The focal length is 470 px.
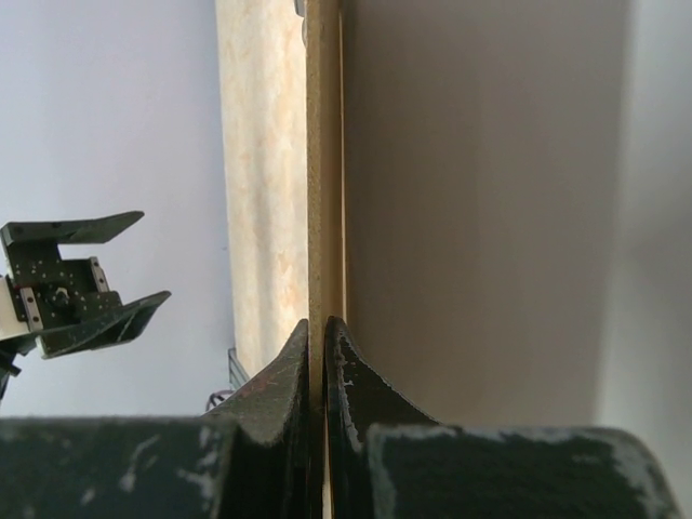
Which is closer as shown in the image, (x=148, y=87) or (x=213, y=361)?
(x=148, y=87)

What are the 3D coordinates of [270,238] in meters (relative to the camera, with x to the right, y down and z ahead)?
(-0.099, -0.028, 0.615)

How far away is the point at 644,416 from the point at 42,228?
0.503 m

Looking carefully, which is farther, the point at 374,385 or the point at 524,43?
the point at 524,43

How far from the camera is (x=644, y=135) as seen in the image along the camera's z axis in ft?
0.575

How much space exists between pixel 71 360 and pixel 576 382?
88.0 cm

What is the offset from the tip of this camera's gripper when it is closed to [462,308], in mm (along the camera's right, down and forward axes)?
(67, 4, 95)

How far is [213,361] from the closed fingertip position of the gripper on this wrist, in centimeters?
86.6

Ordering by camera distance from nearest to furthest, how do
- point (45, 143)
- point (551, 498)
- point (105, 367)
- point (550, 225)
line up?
point (551, 498) < point (550, 225) < point (45, 143) < point (105, 367)

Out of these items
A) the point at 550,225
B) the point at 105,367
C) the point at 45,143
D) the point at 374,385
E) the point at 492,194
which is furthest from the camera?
the point at 105,367

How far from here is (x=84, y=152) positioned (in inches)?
31.28

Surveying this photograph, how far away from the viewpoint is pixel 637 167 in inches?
7.01

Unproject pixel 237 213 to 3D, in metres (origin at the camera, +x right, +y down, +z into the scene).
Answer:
(-0.184, -0.078, 0.790)

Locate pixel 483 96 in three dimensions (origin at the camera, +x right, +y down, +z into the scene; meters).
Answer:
(0.068, -0.080, 0.230)

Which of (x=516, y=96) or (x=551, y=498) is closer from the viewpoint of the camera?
(x=551, y=498)

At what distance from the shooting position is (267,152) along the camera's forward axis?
0.600 m

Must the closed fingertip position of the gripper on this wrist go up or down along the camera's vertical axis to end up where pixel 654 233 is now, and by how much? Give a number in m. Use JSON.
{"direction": "up", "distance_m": 0.031}

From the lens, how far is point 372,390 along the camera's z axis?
0.088m

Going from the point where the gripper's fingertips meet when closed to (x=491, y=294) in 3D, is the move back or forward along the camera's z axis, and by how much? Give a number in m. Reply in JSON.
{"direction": "forward", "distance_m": 0.085}

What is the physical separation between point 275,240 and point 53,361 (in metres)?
0.530

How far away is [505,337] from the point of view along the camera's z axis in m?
0.230

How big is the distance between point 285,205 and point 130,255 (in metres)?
0.451

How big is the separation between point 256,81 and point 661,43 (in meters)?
0.523

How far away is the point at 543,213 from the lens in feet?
0.697

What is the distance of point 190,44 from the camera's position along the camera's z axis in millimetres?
842

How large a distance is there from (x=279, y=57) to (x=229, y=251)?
43.3cm

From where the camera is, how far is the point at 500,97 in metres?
0.224
